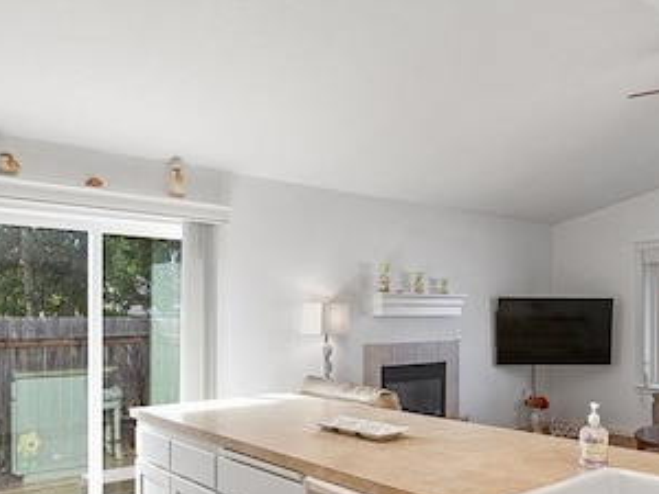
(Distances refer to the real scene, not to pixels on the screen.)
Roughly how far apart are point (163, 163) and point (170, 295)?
0.92 metres

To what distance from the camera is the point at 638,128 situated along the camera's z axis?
4873 mm

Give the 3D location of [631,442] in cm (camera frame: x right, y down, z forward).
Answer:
(287, 187, 594)

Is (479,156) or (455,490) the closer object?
(455,490)

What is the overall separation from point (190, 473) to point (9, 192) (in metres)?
2.05

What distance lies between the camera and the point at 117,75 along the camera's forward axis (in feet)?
10.9

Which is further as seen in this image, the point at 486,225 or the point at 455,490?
the point at 486,225

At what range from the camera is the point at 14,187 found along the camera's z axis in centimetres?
366

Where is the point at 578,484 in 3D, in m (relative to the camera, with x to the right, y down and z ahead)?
(0.66, 0.63, 1.64)

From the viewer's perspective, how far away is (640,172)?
584cm

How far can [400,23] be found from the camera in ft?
10.5

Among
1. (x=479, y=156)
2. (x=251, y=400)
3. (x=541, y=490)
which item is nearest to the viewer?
(x=541, y=490)

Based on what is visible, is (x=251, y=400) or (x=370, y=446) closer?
(x=370, y=446)

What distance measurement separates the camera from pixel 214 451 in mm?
2373

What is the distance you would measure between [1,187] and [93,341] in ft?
3.73

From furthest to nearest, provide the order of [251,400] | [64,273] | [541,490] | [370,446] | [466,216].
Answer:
[466,216] → [64,273] → [251,400] → [370,446] → [541,490]

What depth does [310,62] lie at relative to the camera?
343 centimetres

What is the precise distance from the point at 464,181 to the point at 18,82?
343 centimetres

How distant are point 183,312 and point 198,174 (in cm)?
96

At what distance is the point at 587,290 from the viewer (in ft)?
22.5

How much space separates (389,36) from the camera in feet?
10.8

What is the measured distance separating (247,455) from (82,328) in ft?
7.83

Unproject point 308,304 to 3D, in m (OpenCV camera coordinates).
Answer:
(-0.15, 0.45, 4.84)
